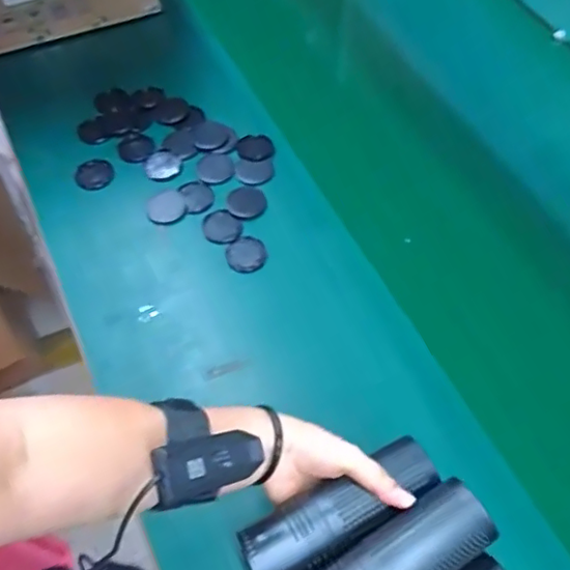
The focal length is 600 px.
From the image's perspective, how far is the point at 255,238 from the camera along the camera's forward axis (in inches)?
29.02

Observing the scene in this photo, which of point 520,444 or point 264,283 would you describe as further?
point 520,444

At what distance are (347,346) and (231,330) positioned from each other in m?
0.13

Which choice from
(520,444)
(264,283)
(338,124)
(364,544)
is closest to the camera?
(364,544)

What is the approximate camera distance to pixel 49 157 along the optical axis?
820 mm

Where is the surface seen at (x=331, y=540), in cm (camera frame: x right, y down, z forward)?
(3.5, 19.4, 45.5)

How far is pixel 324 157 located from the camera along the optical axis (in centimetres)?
218.9

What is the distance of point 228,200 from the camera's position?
77.4cm

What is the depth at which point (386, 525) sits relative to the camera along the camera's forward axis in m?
0.45

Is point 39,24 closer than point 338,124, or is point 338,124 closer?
point 39,24

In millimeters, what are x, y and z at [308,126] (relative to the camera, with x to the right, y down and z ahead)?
(84, -570, 2157)

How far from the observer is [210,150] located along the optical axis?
2.693 ft

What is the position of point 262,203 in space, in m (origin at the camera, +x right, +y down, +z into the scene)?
(-0.029, -0.105, 0.770)

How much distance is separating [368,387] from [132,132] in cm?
48.1

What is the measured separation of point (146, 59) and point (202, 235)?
0.41 metres

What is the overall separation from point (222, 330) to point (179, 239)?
0.14 meters

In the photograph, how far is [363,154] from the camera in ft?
6.66

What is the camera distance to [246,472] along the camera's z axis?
1.294 feet

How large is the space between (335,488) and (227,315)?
0.873ft

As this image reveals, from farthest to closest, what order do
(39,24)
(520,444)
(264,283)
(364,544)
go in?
(520,444) → (39,24) → (264,283) → (364,544)

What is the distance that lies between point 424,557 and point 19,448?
0.29m

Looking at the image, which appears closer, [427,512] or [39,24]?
[427,512]

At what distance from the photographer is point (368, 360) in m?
0.66
